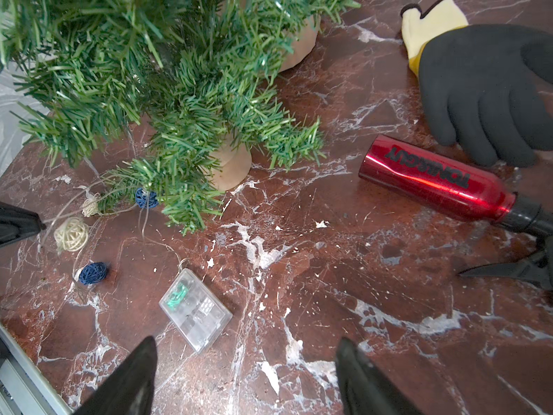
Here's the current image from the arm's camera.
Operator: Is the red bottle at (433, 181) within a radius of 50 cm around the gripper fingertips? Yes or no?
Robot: Yes
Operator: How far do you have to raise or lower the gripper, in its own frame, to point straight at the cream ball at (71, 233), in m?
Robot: Down 0.12 m
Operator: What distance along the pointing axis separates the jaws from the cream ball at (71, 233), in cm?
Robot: 28 cm
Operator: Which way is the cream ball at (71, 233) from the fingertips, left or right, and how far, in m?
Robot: Left 0.30 m
